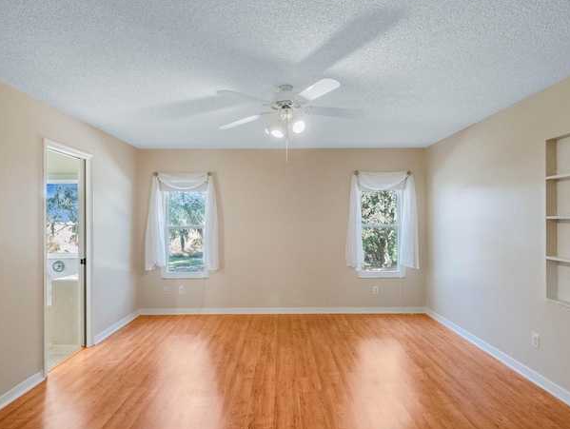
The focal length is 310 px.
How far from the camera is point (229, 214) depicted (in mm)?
4783

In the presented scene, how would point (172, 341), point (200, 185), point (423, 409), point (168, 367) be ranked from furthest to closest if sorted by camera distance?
point (200, 185)
point (172, 341)
point (168, 367)
point (423, 409)

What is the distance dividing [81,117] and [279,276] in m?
3.24

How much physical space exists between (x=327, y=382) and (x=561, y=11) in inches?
117

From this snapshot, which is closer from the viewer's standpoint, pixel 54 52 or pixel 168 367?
pixel 54 52

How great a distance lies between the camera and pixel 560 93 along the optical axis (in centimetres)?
249

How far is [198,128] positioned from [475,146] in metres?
3.29

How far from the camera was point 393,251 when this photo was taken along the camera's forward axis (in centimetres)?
486

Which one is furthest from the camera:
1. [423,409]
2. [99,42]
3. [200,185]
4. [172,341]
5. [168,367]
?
[200,185]

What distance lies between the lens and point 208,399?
8.08 feet

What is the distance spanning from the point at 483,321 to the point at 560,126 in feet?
6.96

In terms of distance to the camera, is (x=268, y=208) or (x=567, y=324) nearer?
(x=567, y=324)

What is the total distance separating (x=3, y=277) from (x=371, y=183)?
4342 mm

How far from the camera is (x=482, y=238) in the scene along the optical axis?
3.46 meters

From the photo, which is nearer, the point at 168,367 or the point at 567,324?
the point at 567,324

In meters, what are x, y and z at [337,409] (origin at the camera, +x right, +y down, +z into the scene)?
(0.40, 1.47, 2.32)

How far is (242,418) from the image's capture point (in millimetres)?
2231

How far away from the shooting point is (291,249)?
4773mm

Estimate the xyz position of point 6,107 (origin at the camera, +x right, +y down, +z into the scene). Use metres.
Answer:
(-2.23, -0.86, 2.46)

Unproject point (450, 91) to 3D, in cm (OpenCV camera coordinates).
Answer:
(145, -107, 268)

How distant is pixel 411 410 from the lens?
231 cm

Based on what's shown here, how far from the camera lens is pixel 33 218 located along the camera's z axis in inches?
107

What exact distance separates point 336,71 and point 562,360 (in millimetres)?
2926
